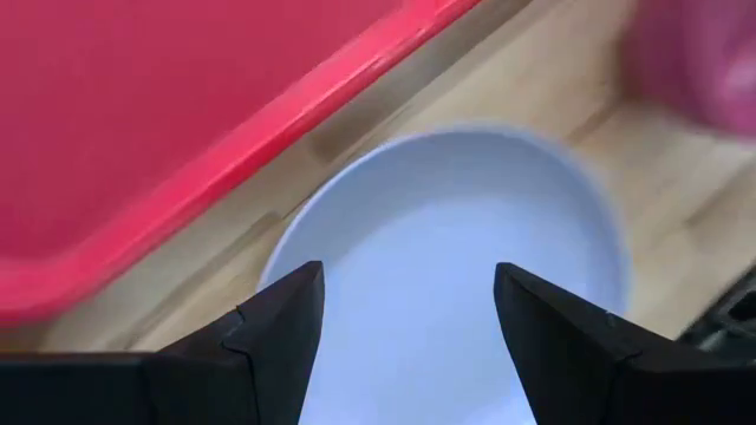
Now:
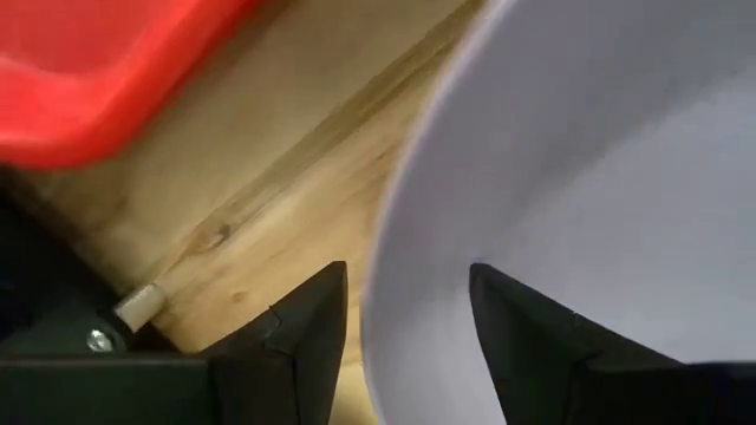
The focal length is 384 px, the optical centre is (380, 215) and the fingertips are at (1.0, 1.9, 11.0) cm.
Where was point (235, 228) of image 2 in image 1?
[138, 337]
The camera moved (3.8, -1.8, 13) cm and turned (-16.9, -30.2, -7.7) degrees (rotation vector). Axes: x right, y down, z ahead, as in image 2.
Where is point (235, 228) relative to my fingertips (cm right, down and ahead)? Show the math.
Match in image 1: (138, 337)
Lens distortion: small
With the camera's turn undone = (138, 337) rotated by (16.9, 30.2, 7.7) degrees = (367, 194)
Shift in x = 367 - 235 = 132 px
Pixels from centre = 367 - 380 = -13 px
Depth = (focal length * move right - pixels from centre * move ahead) / shift = (384 * 3.8 - (-13) * 13) / 132 = (1459.2 - (-169)) / 132 = 1628.2 / 132 = 12.3 cm
Right of the camera = (x - centre x) * depth / focal length = (235 - 380) * 12.3 / 384 = -4.6 cm
Down from the camera = (y - centre y) * depth / focal length = (228 - 215) * 12.3 / 384 = 0.4 cm
Offset = (right, down, depth) - fingertips = (-4.6, 0.4, 12.3) - (1.0, 1.9, 11.0) = (-5.6, -1.5, 1.3) cm
If I closed now, would that point be between the fingertips? no
